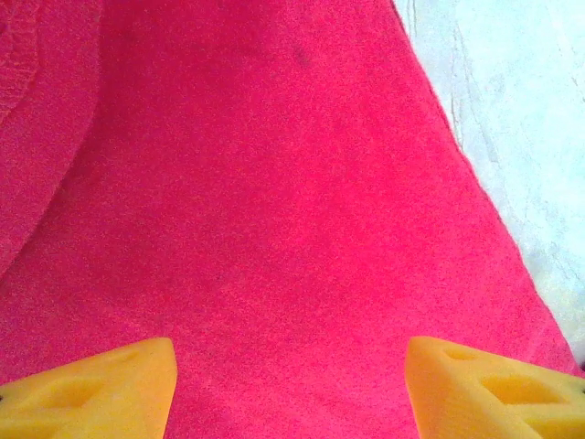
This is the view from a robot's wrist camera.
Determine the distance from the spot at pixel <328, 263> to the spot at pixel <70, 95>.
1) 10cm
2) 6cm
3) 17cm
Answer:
1)
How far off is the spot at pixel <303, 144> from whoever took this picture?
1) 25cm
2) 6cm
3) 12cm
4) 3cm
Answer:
3)
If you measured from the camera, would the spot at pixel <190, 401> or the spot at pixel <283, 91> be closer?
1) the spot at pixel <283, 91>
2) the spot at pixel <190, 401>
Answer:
1)
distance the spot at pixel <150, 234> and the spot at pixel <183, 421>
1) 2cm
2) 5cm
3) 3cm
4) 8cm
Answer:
4)
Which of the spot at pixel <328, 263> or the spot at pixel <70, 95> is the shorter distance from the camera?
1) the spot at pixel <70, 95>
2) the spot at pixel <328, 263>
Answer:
1)
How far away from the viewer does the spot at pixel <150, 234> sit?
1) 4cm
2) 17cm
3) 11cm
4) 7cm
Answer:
3)
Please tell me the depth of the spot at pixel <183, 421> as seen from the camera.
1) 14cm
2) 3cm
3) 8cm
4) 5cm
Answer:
1)
